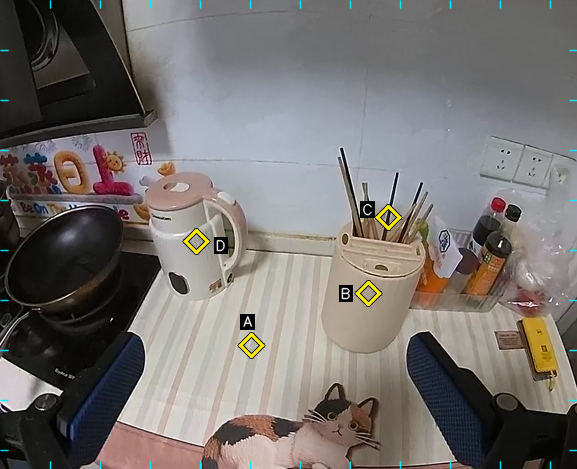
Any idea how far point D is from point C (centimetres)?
34.0
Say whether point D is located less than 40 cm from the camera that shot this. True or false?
false
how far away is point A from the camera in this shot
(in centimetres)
56.1
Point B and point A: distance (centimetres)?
24.6
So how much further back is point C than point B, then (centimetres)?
7.0
